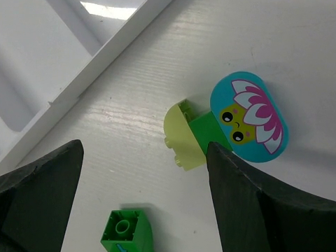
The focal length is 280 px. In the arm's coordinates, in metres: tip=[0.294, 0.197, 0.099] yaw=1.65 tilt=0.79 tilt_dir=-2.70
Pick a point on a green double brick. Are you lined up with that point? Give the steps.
Green double brick: at (127, 245)
Where the gripper would land, going straight down: (172, 127)
Offset right in the picture ≈ -0.037 m
Offset up in the picture ≈ -0.100 m
Picture right, in the arm's axes = (cos(yaw), sin(yaw)) = (cos(1.65), sin(1.65)) = (-0.079, 0.997)
Picture up, in the arm's axes = (-sin(yaw), cos(yaw)) = (-0.997, -0.079)
Move = offset right × picture right + offset up × picture up = -0.037 × (-0.079, 0.997) + (-0.100) × (-0.997, -0.079) = (0.103, -0.029) m
Goal = tip + move = (0.294, 0.197) + (0.103, -0.029) = (0.397, 0.168) m
Distance to move = √(0.103² + (-0.029)²) = 0.107 m
Lined up (within 0.02 m)? 0.107 ≥ 0.02, so no
